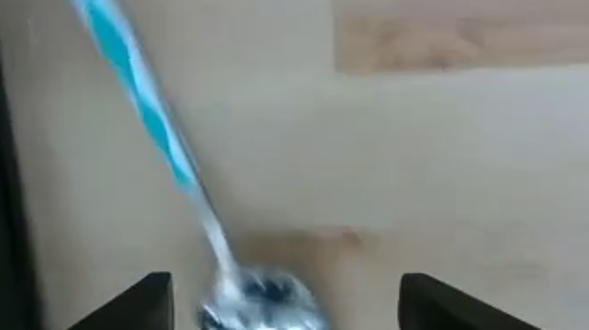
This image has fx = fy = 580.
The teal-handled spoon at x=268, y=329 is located 0.065 m from the end effector's fingertips.
